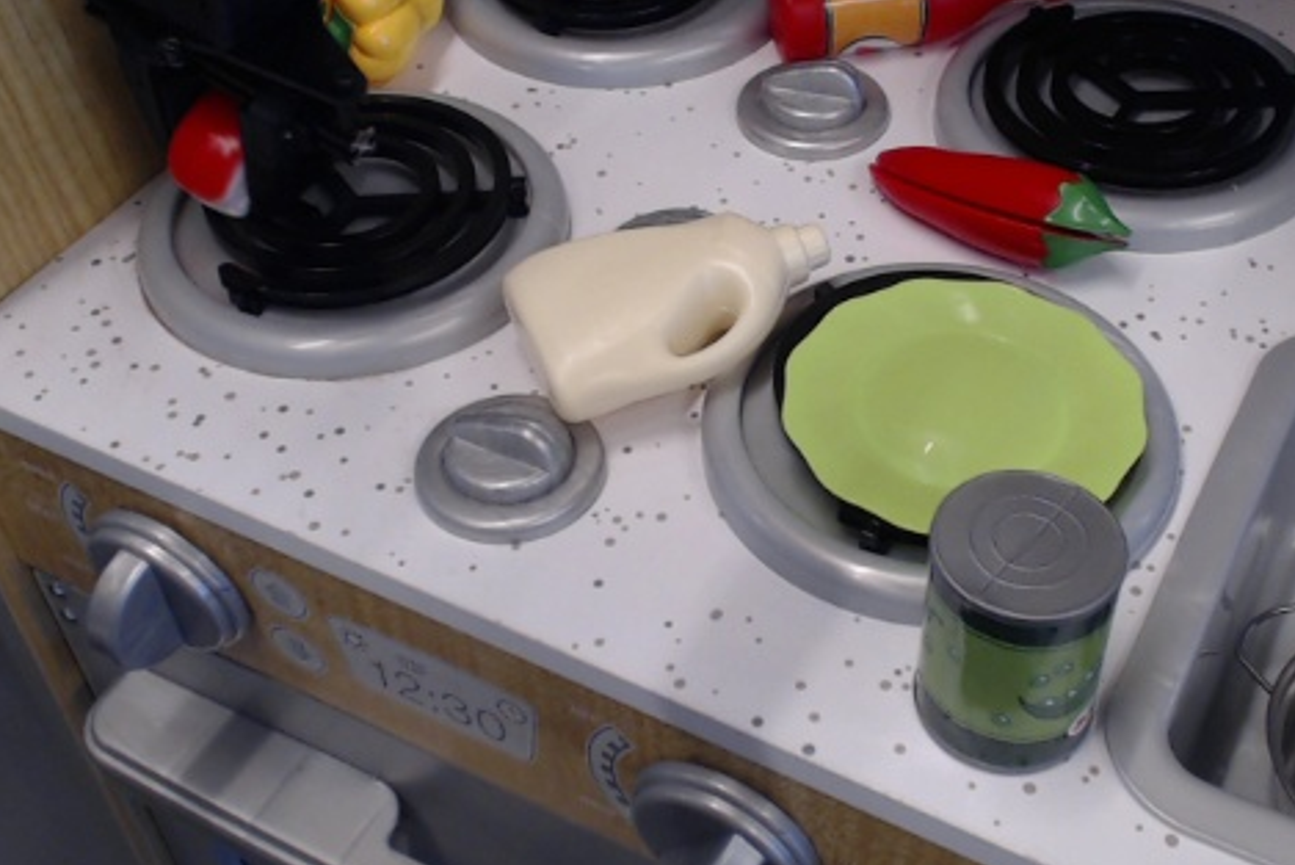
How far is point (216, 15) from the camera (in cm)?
45.6
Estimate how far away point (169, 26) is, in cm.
47.1
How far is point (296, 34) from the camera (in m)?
0.476
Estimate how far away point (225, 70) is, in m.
0.488
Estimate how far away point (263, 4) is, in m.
0.470
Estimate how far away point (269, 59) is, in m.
0.470
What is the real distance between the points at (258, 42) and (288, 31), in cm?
0.9
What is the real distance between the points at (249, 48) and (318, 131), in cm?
2.9
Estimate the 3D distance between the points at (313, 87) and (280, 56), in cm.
1.5
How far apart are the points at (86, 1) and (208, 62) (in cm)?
4.6
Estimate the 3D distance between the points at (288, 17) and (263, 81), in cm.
2.1
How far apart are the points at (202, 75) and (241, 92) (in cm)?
1.5
